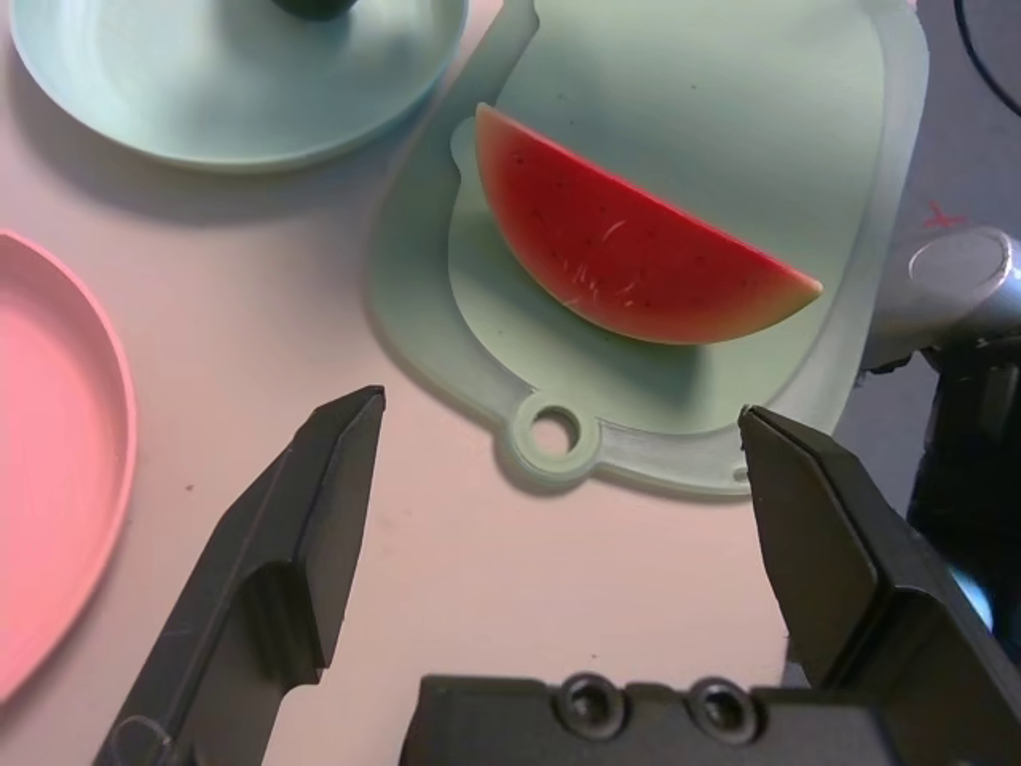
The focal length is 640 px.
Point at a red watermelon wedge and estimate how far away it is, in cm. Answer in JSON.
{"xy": [626, 259], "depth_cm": 19.9}
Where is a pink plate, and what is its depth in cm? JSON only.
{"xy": [69, 422], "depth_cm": 21.9}
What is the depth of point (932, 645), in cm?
7.6
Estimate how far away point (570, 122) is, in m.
0.279
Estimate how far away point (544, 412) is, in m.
0.225
